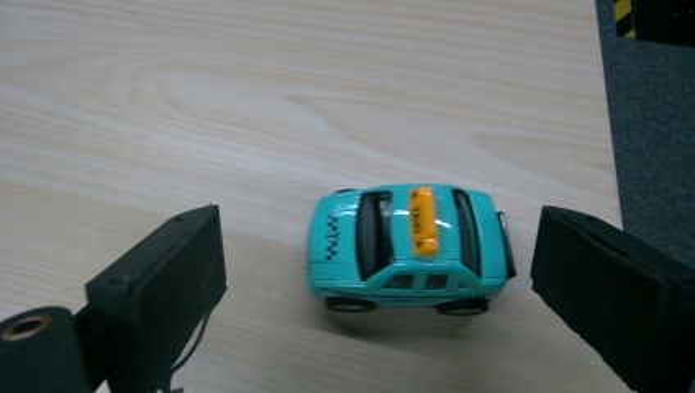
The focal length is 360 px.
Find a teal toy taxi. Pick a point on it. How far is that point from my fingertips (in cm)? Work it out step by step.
Where the fingertips would meet: pixel (375, 217), depth ≈ 11.2 cm
Teal toy taxi: pixel (410, 246), depth ≈ 10.3 cm
Ahead = object depth - fingertip depth = 10.3 - 11.2 = -0.9 cm
Right of the fingertips ≈ 1.0 cm
Down from the fingertips ≈ 0.8 cm
Straight-line distance = √(ahead² + right² + down²) = √((-0.9)² + 1.0² + 0.8²) = 1.6 cm
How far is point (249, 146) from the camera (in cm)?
15.6
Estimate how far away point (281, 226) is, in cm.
13.8
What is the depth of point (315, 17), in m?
0.19
